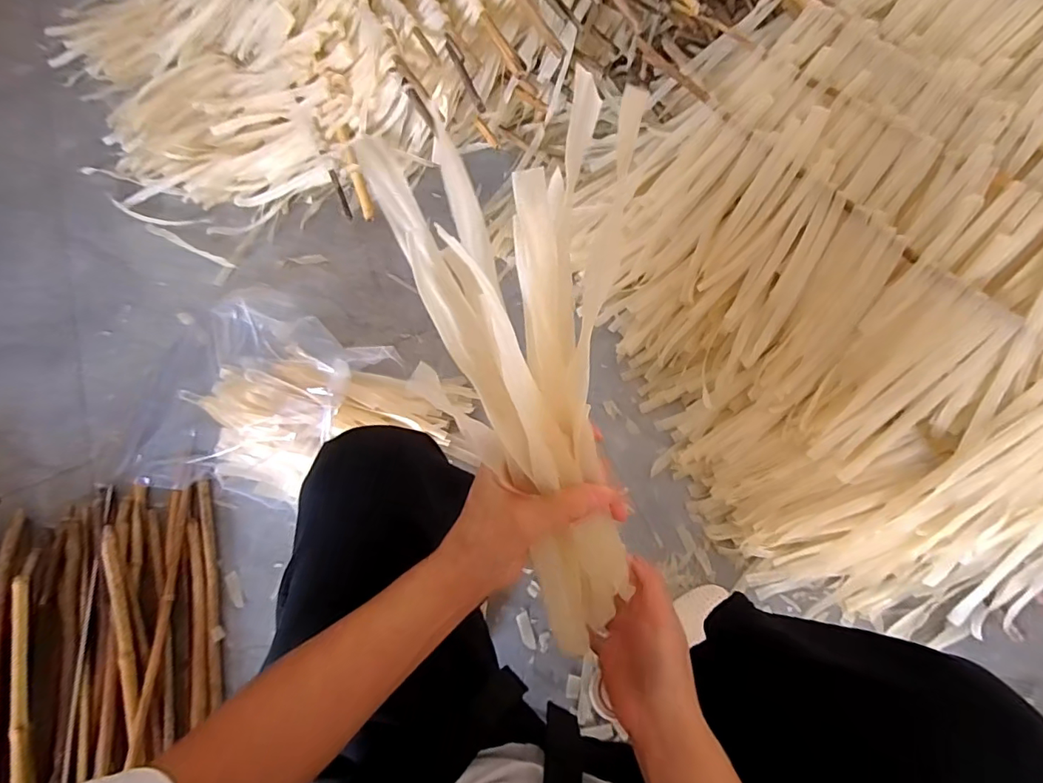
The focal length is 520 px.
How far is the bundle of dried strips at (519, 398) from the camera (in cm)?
32.0
